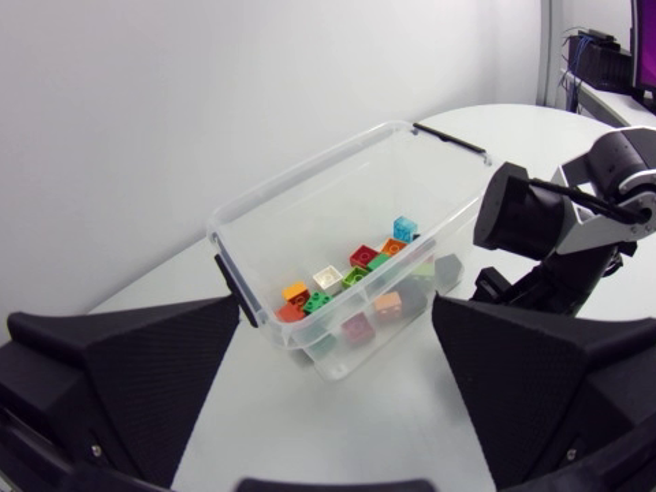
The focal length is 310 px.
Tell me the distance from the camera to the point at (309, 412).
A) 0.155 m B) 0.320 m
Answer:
B) 0.320 m
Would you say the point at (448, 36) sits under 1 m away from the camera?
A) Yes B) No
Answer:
A) Yes
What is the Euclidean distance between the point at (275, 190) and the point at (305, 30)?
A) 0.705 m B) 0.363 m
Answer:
B) 0.363 m
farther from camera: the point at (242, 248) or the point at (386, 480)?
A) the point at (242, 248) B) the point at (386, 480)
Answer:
A) the point at (242, 248)
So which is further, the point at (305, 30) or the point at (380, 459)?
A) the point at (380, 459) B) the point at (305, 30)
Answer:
B) the point at (305, 30)
